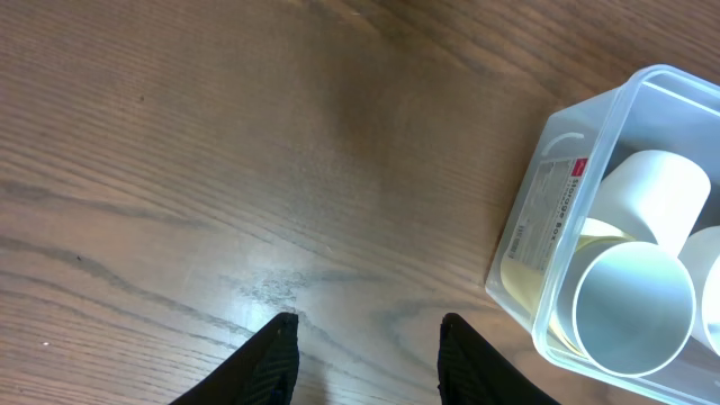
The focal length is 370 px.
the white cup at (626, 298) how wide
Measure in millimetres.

76 mm or so.

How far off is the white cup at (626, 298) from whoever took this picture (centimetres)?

Close to 22.0 cm.

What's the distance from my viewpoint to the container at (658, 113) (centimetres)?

It's 23.5 cm away.

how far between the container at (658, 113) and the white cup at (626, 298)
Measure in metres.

I get 0.122 m.

